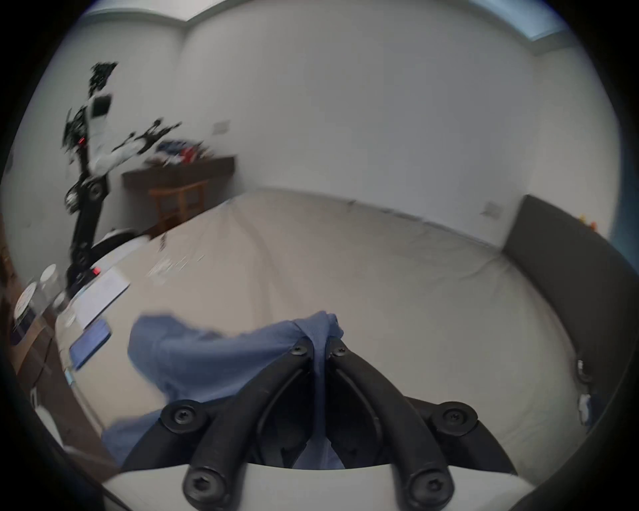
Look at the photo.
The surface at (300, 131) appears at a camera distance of 109.6 cm.
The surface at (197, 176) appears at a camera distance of 100.1 cm.
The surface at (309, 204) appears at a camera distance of 112.6 cm.
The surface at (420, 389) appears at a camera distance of 28.3 cm.
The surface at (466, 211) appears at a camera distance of 104.0 cm.
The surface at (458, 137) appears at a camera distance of 82.9 cm.
